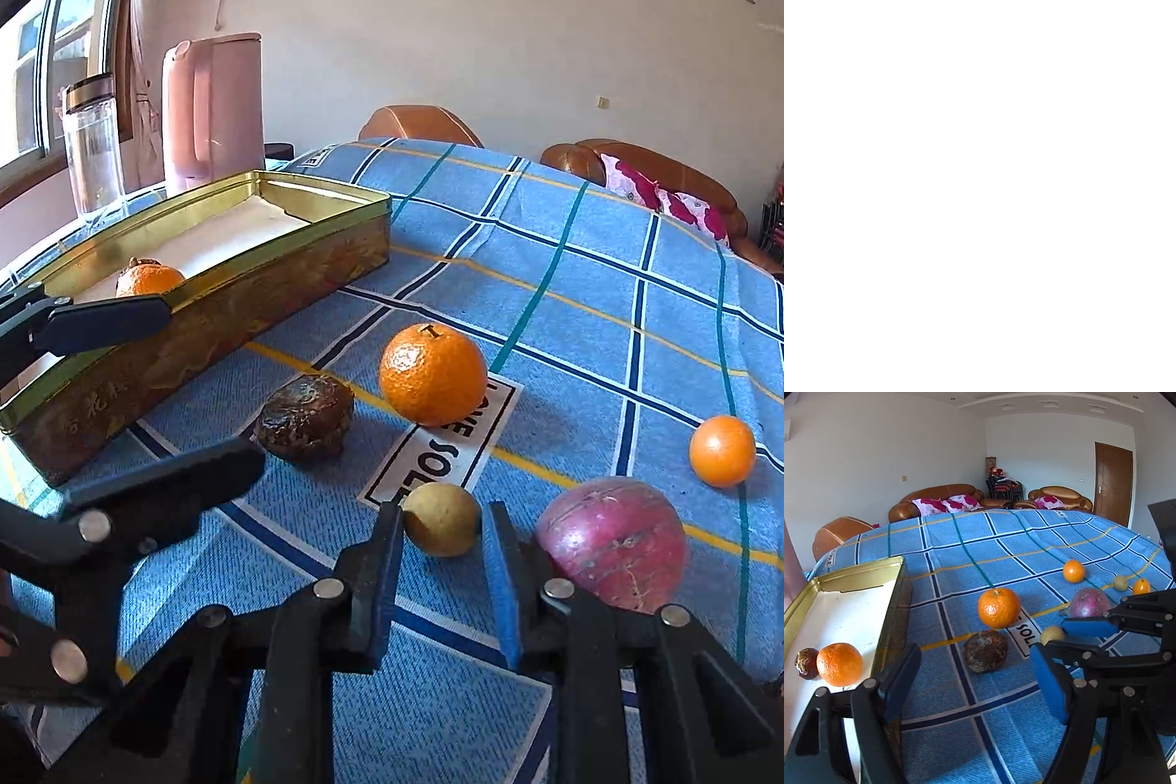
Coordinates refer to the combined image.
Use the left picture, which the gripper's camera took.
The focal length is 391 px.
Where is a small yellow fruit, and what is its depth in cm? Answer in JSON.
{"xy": [439, 520], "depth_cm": 11.9}
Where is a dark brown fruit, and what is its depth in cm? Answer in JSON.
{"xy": [304, 419], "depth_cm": 13.3}
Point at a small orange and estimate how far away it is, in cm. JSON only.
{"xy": [721, 451], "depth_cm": 15.1}
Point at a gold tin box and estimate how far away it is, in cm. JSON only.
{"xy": [283, 256], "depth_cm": 19.1}
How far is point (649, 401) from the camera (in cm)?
20.3
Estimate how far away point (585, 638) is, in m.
0.061
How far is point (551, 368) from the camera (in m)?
0.210
